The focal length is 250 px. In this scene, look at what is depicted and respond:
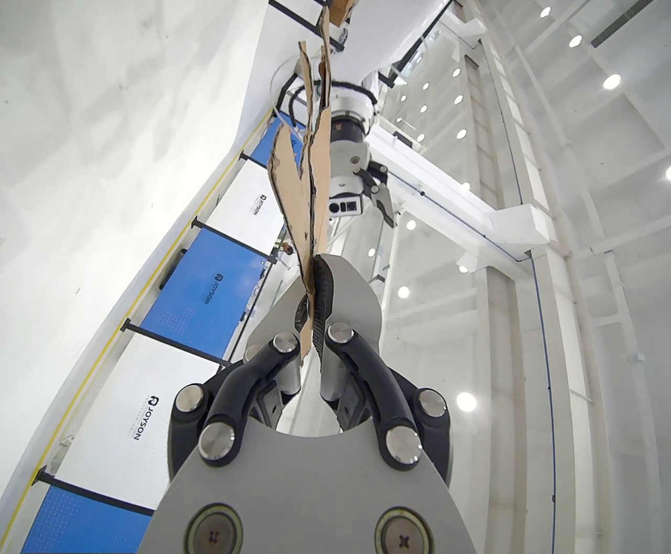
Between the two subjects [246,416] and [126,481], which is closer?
[246,416]

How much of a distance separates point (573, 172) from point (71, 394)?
5.979 m

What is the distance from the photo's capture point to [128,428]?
208.5 centimetres

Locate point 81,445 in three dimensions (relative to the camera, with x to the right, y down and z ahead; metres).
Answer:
(-1.878, 1.381, 1.921)

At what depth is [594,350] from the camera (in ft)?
7.888

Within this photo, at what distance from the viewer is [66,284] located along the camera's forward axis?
310mm

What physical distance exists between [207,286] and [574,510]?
3923mm

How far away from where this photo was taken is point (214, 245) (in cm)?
279.9

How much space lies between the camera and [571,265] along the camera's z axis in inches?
110.51

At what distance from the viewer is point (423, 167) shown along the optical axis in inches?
132.24

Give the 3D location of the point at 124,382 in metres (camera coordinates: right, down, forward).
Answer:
(-1.678, 0.957, 2.175)

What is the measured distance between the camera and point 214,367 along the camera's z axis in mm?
2499

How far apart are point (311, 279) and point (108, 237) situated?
0.376 metres

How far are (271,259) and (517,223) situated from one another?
2.994 metres

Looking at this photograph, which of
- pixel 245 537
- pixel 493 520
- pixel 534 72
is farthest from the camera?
pixel 534 72

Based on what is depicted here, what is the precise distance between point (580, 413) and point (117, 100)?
11.800 feet

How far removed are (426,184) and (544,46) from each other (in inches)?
155.41

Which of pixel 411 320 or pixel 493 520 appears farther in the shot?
pixel 411 320

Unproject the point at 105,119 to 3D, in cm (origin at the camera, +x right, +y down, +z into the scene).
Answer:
(-21.5, -15.2, 24.8)

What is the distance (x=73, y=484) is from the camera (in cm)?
181.5

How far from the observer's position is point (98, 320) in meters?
0.431

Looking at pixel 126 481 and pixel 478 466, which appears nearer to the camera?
pixel 126 481

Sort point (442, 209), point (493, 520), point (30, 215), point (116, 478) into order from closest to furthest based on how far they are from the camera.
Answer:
point (30, 215) → point (116, 478) → point (493, 520) → point (442, 209)
